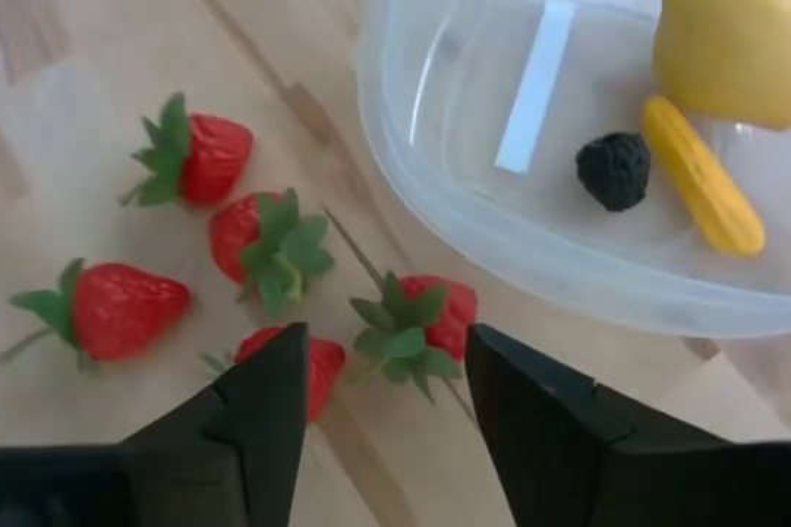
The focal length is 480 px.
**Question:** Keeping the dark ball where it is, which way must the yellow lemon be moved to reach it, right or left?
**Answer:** Left.

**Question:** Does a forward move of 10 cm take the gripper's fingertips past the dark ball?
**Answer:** Yes.

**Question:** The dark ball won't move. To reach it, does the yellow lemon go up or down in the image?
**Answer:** Down.

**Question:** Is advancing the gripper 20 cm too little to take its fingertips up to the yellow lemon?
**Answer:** No.

